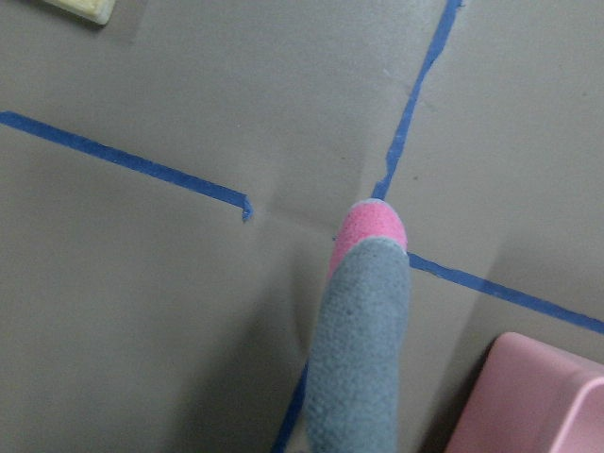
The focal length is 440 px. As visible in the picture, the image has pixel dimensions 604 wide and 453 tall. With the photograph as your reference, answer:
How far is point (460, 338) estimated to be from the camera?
0.334m

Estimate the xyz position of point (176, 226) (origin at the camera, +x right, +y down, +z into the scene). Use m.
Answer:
(-0.090, 0.001, 0.311)

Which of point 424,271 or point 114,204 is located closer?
point 114,204

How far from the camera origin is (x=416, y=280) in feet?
1.073

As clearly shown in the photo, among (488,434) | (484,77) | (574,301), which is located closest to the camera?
(488,434)

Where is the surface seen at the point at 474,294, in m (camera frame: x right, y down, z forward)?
(0.130, 0.053, 0.331)

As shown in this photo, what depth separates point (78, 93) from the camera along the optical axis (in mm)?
296

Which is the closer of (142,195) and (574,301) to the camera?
(142,195)

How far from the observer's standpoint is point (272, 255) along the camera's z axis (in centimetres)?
31.8

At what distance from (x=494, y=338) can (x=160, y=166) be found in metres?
0.279

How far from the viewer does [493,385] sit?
0.306 meters

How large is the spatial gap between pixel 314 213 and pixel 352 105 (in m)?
0.081

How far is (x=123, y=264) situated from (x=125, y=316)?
38 millimetres

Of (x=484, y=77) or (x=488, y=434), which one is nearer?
(x=488, y=434)

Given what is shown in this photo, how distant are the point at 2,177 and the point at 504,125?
1.170 ft

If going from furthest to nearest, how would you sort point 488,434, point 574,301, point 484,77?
point 574,301, point 484,77, point 488,434

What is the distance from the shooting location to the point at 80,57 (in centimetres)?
29.3

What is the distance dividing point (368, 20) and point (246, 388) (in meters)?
0.280

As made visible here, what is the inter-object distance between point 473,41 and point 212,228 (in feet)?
0.748

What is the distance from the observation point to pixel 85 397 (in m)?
0.322

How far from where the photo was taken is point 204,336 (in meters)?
0.322

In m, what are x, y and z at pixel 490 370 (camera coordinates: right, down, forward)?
(0.136, 0.106, 0.316)

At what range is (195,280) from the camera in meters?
0.317
